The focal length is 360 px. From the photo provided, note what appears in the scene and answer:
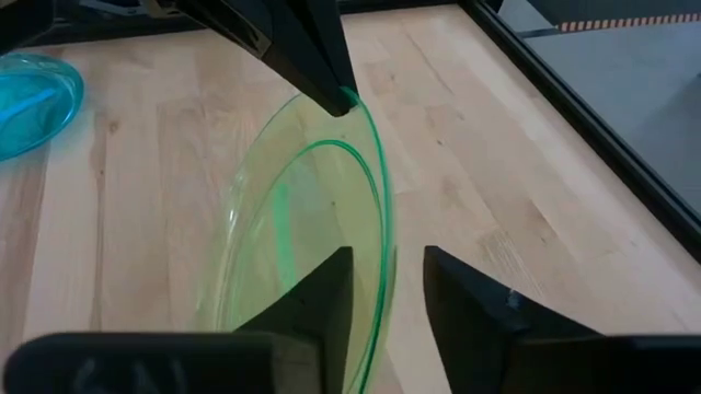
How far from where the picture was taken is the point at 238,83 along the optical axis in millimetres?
395

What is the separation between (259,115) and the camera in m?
0.371

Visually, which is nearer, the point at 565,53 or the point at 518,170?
the point at 518,170

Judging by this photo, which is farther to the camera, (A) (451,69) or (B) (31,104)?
(A) (451,69)

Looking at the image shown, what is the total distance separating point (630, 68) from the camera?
2.048 metres

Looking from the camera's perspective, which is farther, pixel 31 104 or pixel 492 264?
pixel 31 104

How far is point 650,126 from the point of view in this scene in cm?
178.0

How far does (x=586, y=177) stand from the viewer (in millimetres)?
366

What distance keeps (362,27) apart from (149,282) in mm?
401

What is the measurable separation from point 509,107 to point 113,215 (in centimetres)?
42.0

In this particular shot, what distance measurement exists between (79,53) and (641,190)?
62.0cm

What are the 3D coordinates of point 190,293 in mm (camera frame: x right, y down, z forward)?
(-120, 70, 262)

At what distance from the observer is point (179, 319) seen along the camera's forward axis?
252mm

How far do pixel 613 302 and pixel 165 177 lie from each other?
397mm

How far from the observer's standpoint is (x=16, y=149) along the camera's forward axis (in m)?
0.316

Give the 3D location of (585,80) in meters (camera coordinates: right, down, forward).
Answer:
(1.282, -0.654, 1.941)

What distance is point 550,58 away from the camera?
202.9cm
